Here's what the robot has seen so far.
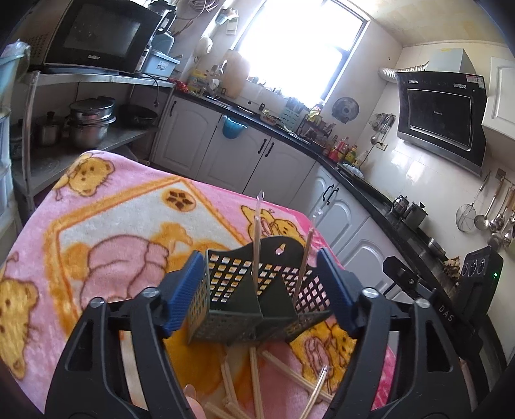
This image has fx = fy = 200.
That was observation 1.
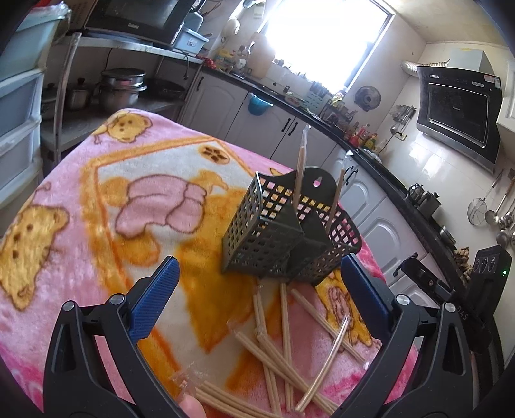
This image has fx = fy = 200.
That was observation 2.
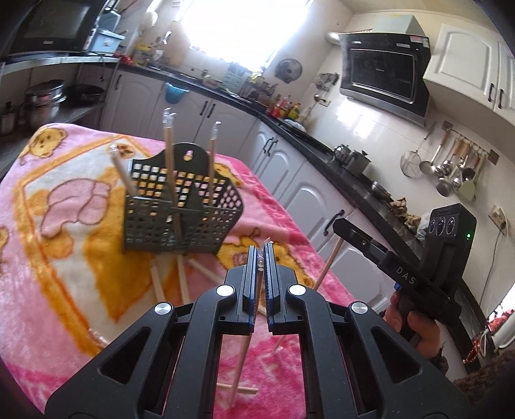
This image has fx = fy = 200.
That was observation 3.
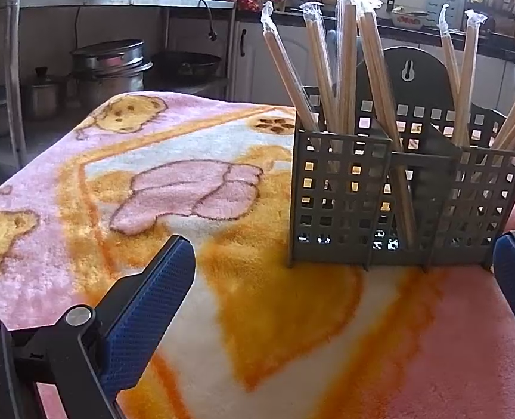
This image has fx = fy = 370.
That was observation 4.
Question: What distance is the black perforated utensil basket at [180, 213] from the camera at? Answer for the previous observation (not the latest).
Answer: It's roughly 25.6 cm from the lens.

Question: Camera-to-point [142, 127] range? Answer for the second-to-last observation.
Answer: 129.9 cm from the camera.

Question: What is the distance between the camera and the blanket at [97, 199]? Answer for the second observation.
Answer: The depth is 22.1 cm.

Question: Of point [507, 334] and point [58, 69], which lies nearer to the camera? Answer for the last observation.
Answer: Point [507, 334], by the look of it.

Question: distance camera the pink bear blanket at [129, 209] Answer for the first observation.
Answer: I'd say 34.7 cm.

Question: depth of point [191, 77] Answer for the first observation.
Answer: I'd say 152.9 cm.

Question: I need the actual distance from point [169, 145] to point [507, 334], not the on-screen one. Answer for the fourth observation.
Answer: roughly 42.9 cm

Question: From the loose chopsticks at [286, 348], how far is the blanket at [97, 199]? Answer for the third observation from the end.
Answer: 32.8 cm

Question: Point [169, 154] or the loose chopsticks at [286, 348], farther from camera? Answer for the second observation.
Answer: That's point [169, 154].

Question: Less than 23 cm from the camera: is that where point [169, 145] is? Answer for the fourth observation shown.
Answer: no

